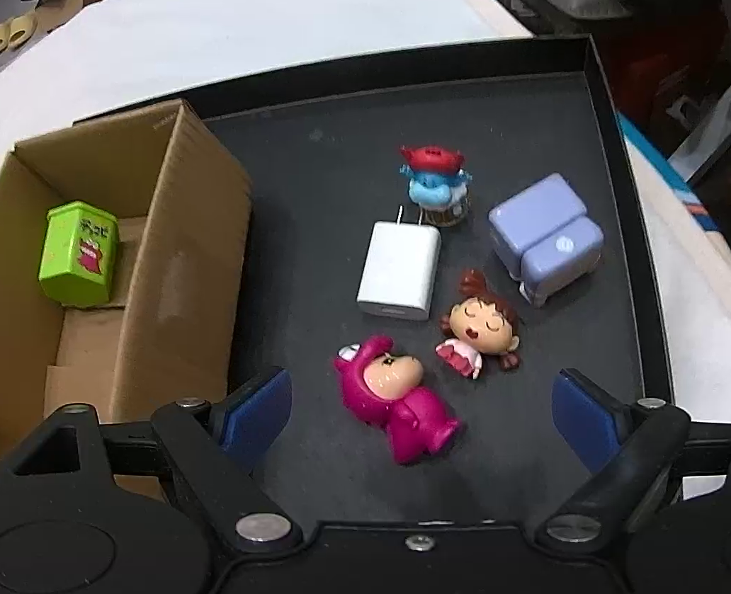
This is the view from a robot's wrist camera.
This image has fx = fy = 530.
sensor-to-white charger at (x=400, y=270) distance:
27.4 centimetres.
the green tin at (x=80, y=255) depth value:
29.2 centimetres.
closer one (the black tray at (x=611, y=178), the lavender block at (x=552, y=244)):
The lavender block.
